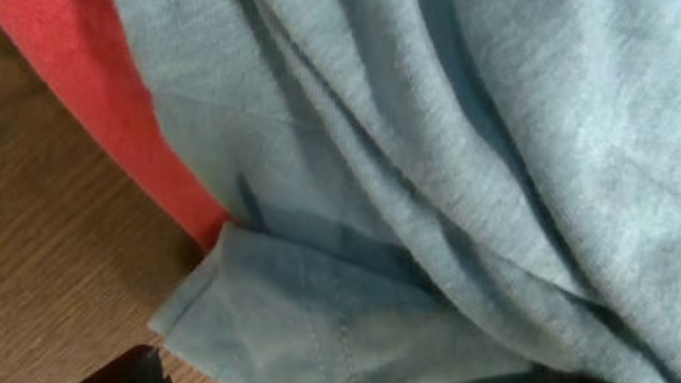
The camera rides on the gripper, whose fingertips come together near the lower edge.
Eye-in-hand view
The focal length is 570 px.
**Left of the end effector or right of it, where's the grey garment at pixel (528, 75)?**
right

